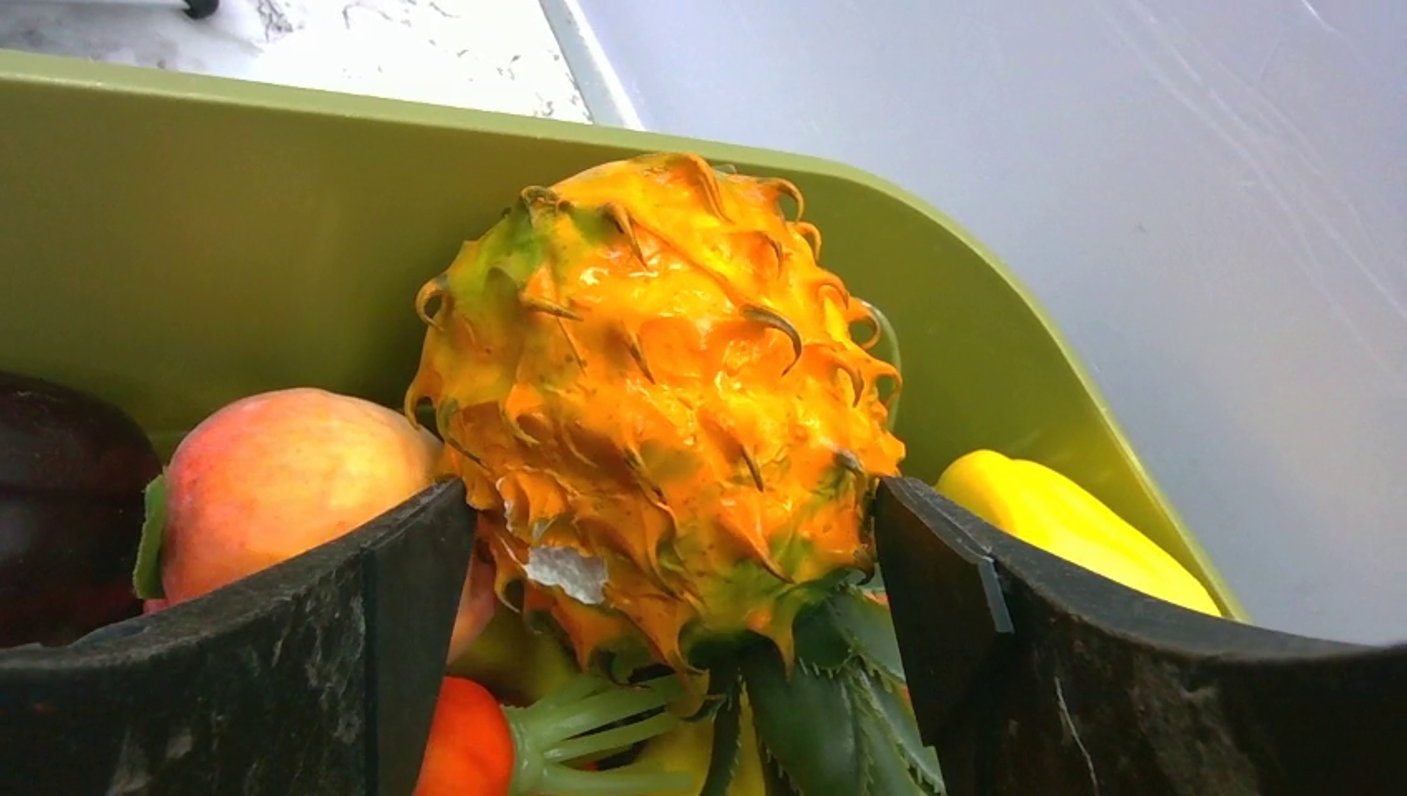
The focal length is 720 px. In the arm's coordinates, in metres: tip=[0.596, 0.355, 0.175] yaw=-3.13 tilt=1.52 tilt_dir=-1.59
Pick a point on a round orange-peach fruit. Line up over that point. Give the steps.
Round orange-peach fruit: at (282, 481)
Going straight down, the gripper lands at: (675, 491)
Gap right in the image ≈ -0.071 m
Gap up in the image ≈ -0.001 m
Image right, in the arm's axes = (cos(yaw), sin(yaw)) = (cos(-3.13), sin(-3.13)) = (-1.000, -0.012)
Image up, in the arm's axes = (-sin(yaw), cos(yaw)) = (0.012, -1.000)
Move = gap right * image right + gap up * image up = -0.071 * (-1.000, -0.012) + (-0.001) * (0.012, -1.000) = (0.071, 0.002) m
Goal = tip + move = (0.596, 0.355) + (0.071, 0.002) = (0.667, 0.357) m
Distance to move = sqrt(0.071^2 + 0.002^2) = 0.071 m
Lined up before moving (within 0.02 m)? 0.071 >= 0.02, so no
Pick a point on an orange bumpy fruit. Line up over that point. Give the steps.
Orange bumpy fruit: at (656, 398)
Going straight down, the gripper lands at: (675, 491)
Gap right in the image ≈ -0.019 m
Gap up in the image ≈ -0.004 m
Image right, in the arm's axes = (cos(yaw), sin(yaw)) = (cos(-3.13), sin(-3.13)) = (-1.000, -0.012)
Image up, in the arm's axes = (-sin(yaw), cos(yaw)) = (0.012, -1.000)
Move = gap right * image right + gap up * image up = -0.019 * (-1.000, -0.012) + (-0.004) * (0.012, -1.000) = (0.019, 0.004) m
Goal = tip + move = (0.596, 0.355) + (0.019, 0.004) = (0.615, 0.359) m
Distance to move = sqrt(0.019^2 + 0.004^2) = 0.019 m
Lined up before moving (within 0.02 m)? 0.019 < 0.02, so yes
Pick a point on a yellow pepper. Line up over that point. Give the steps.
Yellow pepper: at (1062, 523)
Going straight down, the gripper lands at: (675, 491)
Gap right in the image ≈ 0.107 m
Gap up in the image ≈ 0.012 m, after correcting for the viewing angle (in raw pixels, the point is below the landing spot)
Image right, in the arm's axes = (cos(yaw), sin(yaw)) = (cos(-3.13), sin(-3.13)) = (-1.000, -0.012)
Image up, in the arm's axes = (-sin(yaw), cos(yaw)) = (0.012, -1.000)
Move = gap right * image right + gap up * image up = 0.107 * (-1.000, -0.012) + 0.012 * (0.012, -1.000) = (-0.107, -0.013) m
Goal = tip + move = (0.596, 0.355) + (-0.107, -0.013) = (0.489, 0.342) m
Distance to move = sqrt((-0.107)^2 + (-0.013)^2) = 0.108 m
Lined up before moving (within 0.02 m)? 0.108 >= 0.02, so no
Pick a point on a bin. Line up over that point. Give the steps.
Bin: at (199, 199)
Going straight down, the gripper lands at: (675, 491)
Gap right in the image ≈ -0.102 m
Gap up in the image ≈ 0.046 m
Image right, in the arm's axes = (cos(yaw), sin(yaw)) = (cos(-3.13), sin(-3.13)) = (-1.000, -0.012)
Image up, in the arm's axes = (-sin(yaw), cos(yaw)) = (0.012, -1.000)
Move = gap right * image right + gap up * image up = -0.102 * (-1.000, -0.012) + 0.046 * (0.012, -1.000) = (0.103, -0.045) m
Goal = tip + move = (0.596, 0.355) + (0.103, -0.045) = (0.699, 0.310) m
Distance to move = sqrt(0.103^2 + (-0.045)^2) = 0.112 m
Lined up before moving (within 0.02 m)? 0.112 >= 0.02, so no
